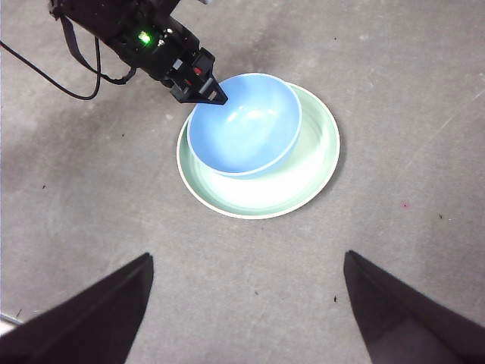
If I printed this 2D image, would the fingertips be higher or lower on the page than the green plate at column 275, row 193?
Lower
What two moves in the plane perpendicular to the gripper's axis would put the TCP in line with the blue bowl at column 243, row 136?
Left by 0.7 cm; down by 3.6 cm
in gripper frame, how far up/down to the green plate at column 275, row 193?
Down by 9.0 cm
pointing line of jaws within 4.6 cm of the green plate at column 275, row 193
No
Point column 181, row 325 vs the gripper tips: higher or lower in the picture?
Lower
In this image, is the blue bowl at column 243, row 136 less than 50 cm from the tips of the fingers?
Yes
